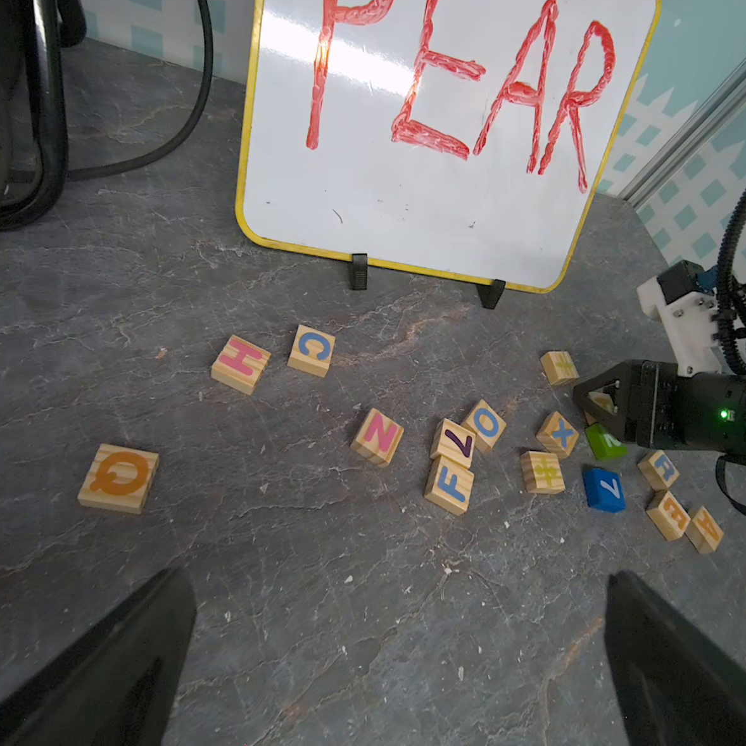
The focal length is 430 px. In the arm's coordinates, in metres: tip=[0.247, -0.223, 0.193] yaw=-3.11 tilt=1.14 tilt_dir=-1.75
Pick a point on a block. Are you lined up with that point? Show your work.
Block: pixel (705, 528)
Spot straight below the gripper: (258, 645)
Offset right in the picture ≈ 0.395 m
Offset up in the picture ≈ 0.094 m
Picture right, in the arm's axes = (cos(yaw), sin(yaw)) = (cos(-3.11), sin(-3.11)) = (-1.000, -0.032)
Picture up, in the arm's axes = (-sin(yaw), cos(yaw)) = (0.032, -1.000)
Move = offset right × picture right + offset up × picture up = 0.395 × (-1.000, -0.032) + 0.094 × (0.032, -1.000) = (-0.392, -0.107) m
Goal = tip + move = (0.247, -0.223) + (-0.392, -0.107) = (-0.145, -0.330) m
Distance to move = √((-0.392)² + (-0.107)²) = 0.406 m
Lined up (within 0.02 m)? 0.406 ≥ 0.02, so no
